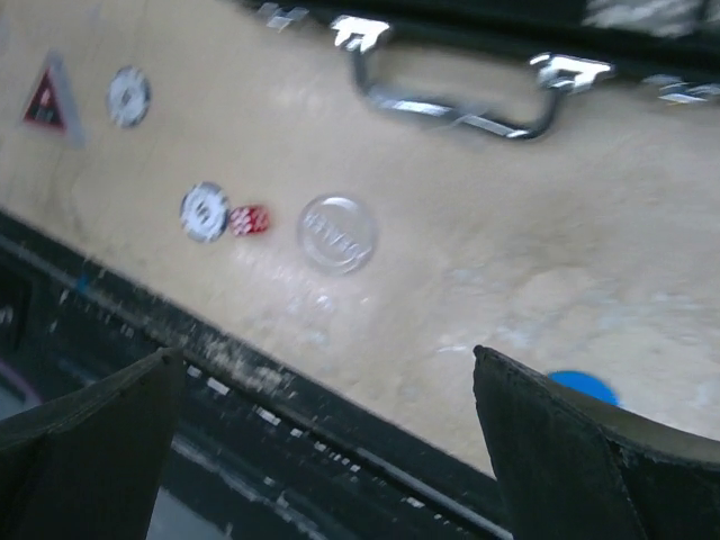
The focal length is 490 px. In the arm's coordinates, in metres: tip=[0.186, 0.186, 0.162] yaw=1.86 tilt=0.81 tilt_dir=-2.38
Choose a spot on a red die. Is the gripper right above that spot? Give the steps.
Red die: pixel (248, 216)
Where the gripper would land: (439, 296)
Offset right in the picture ≈ -0.122 m
Offset up in the picture ≈ 0.047 m
Picture right, in the arm's axes = (cos(yaw), sin(yaw)) = (cos(1.86), sin(1.86)) = (-0.285, 0.958)
Picture up, in the arm's axes = (-sin(yaw), cos(yaw)) = (-0.958, -0.285)
Move = offset right · picture right + offset up · picture up = -0.122 · (-0.285, 0.958) + 0.047 · (-0.958, -0.285) = (-0.010, -0.130) m
New position = tip + move = (0.186, 0.186) + (-0.010, -0.130) = (0.176, 0.056) m
Distance to move = √((-0.010)² + (-0.130)²) = 0.130 m
Lined up (within 0.02 m)? 0.130 ≥ 0.02, so no
